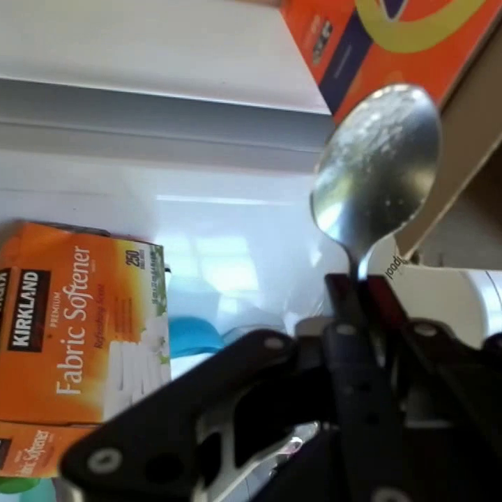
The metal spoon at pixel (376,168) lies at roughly 15 centimetres from the camera.
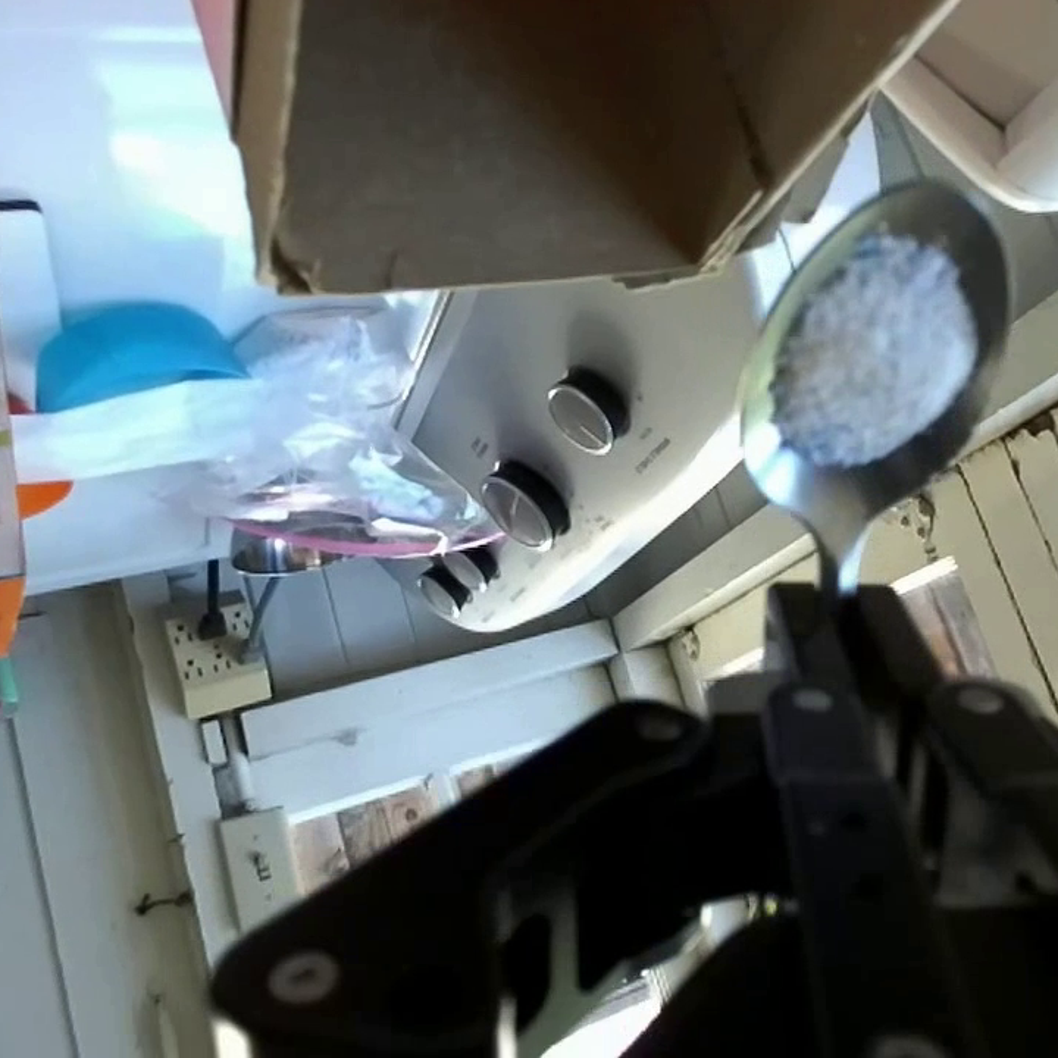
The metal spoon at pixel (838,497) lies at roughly 16 centimetres from the camera.
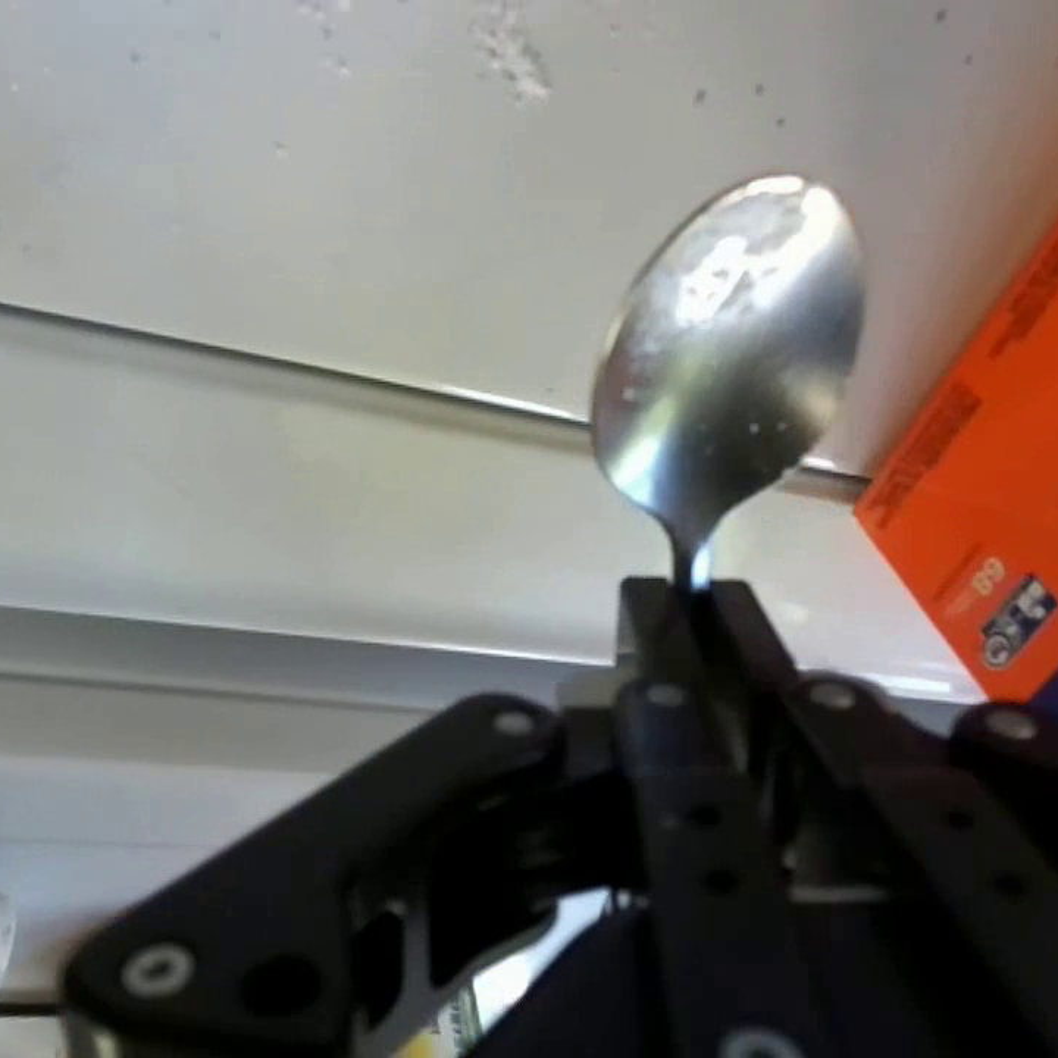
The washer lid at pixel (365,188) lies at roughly 25 centimetres from the camera.
